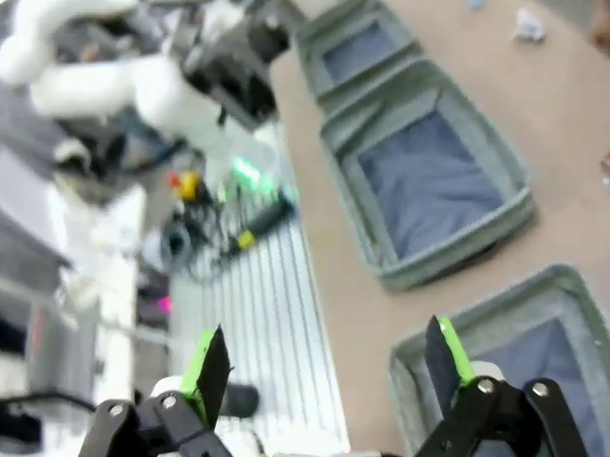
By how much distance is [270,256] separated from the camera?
0.821 meters

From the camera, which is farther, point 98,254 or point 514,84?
point 98,254

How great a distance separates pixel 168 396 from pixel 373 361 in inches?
15.05

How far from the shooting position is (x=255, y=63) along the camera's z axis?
1.803 meters

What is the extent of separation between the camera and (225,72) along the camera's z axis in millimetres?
2068

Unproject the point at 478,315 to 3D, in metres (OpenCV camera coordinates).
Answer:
(0.179, 0.089, 0.345)

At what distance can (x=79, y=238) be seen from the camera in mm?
1014

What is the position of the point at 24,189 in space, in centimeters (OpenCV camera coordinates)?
(-95.6, -13.8, 99.8)

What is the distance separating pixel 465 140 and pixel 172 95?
566 millimetres

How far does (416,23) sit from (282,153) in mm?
470

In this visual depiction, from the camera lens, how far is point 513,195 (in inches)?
16.28

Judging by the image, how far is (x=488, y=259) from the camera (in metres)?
0.415

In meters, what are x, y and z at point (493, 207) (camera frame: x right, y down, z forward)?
(0.241, -0.028, 0.431)

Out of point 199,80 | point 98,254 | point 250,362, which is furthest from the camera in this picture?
point 199,80

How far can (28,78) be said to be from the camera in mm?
583

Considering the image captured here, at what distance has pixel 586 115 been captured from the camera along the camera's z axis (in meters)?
0.400

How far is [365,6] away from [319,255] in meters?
0.589

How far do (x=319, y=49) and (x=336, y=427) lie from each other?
31.44 inches

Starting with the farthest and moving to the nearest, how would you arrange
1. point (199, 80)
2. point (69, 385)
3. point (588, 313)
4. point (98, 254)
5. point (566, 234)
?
point (199, 80)
point (98, 254)
point (69, 385)
point (566, 234)
point (588, 313)

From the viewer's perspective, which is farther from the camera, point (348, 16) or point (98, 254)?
point (98, 254)

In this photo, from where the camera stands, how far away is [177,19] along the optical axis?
213.0 centimetres

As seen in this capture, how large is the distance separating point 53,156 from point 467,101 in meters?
3.558

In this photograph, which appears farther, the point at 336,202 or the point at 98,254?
the point at 98,254
